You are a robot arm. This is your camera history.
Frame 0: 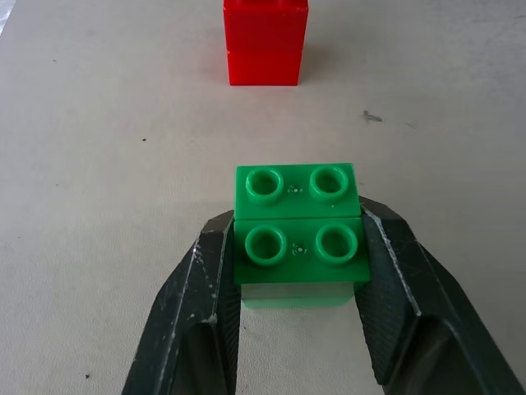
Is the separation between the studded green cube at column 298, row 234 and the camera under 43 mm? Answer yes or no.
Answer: No.
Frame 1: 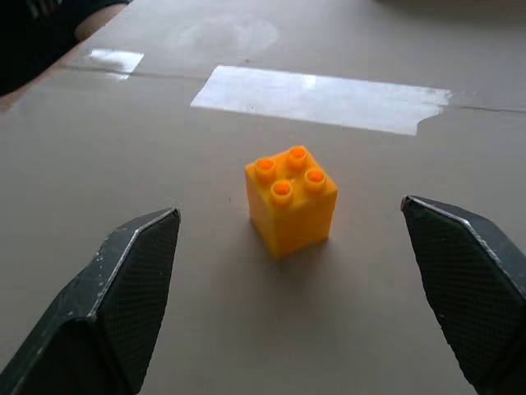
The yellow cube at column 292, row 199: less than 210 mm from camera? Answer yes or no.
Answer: Yes.
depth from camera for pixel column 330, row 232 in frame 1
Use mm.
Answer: 167 mm.
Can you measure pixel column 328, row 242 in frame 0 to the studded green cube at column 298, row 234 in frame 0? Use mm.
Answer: 8 mm.
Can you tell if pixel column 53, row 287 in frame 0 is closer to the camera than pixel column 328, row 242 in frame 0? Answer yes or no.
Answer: No.
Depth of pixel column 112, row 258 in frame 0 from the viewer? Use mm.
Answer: 115 mm.
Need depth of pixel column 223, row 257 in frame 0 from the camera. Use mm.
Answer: 71 mm.
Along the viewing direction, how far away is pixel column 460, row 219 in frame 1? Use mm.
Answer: 73 mm.
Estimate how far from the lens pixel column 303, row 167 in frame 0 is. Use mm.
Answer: 88 mm.
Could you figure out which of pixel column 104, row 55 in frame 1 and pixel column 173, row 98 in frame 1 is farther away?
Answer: Pixel column 104, row 55 in frame 1.
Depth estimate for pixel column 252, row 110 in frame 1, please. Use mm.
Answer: 236 mm.
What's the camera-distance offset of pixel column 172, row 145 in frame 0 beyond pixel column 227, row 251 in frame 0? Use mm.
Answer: 58 mm.
